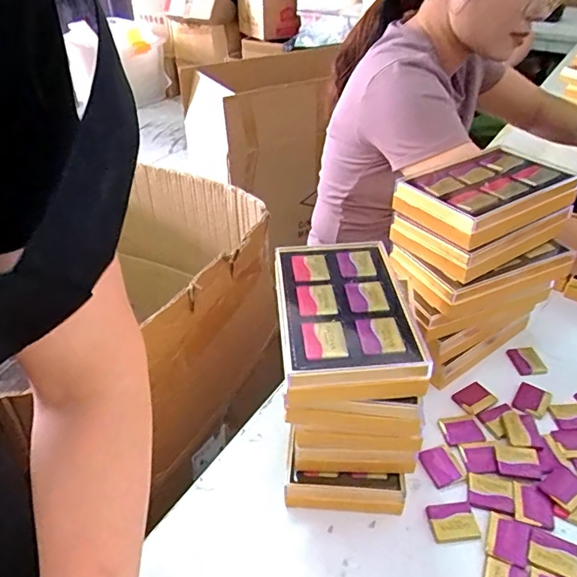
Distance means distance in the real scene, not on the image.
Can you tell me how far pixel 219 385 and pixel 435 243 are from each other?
1.109 ft

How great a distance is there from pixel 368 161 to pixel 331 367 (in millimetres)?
513

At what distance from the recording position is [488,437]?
1.705ft

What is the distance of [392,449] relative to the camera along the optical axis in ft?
1.389

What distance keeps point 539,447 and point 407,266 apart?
22.4 cm

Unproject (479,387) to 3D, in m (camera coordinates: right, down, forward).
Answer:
(0.215, 0.111, 0.568)

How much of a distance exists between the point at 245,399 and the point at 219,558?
404 millimetres

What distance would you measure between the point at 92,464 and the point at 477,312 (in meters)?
0.409

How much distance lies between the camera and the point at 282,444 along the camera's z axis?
0.525m

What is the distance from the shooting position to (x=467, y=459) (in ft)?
1.613

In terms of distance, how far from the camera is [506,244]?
0.515m

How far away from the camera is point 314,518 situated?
0.455 metres

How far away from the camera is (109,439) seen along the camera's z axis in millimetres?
302

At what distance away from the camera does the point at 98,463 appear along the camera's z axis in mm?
299

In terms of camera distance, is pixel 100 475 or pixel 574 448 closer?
pixel 100 475

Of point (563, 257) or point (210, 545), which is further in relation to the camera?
point (563, 257)

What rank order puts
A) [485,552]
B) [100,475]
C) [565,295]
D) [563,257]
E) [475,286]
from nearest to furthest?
[100,475] < [485,552] < [475,286] < [563,257] < [565,295]

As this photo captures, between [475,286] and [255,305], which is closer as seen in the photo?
[475,286]

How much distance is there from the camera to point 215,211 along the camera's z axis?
2.825 feet

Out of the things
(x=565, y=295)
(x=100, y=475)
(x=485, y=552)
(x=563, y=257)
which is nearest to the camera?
(x=100, y=475)

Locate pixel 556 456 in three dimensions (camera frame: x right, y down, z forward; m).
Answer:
(0.263, 0.165, 0.495)

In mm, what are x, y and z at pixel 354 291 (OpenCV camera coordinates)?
(56, 2, 434)

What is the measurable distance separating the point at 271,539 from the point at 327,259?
0.256 metres
